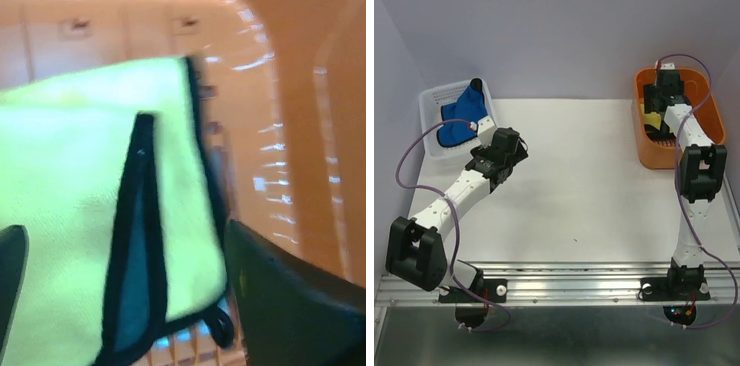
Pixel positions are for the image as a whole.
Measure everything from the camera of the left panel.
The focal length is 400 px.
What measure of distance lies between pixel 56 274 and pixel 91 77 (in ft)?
0.36

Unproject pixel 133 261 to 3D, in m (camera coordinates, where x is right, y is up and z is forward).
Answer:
(-0.027, -0.043, 0.216)

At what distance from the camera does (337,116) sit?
253 mm

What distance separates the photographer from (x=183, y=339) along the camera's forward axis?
0.870ft

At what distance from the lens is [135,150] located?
21.5cm

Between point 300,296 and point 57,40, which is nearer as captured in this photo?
point 300,296

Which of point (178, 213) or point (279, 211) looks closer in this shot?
point (178, 213)

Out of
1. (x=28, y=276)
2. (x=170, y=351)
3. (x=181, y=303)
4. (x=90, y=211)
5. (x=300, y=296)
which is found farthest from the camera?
(x=170, y=351)

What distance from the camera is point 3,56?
226 millimetres

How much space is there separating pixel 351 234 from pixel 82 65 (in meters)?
0.20

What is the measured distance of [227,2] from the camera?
284mm

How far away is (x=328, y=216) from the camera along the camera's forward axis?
0.27 metres

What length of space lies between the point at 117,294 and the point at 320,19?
0.20m

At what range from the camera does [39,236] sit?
0.19m

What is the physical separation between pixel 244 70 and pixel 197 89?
0.227ft

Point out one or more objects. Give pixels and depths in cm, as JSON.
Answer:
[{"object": "folded yellow towel", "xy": [46, 198], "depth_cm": 19.7}]

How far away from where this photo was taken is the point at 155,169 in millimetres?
226

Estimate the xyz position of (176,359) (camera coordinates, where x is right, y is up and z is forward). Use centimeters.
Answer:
(-0.5, -11.7, 26.4)
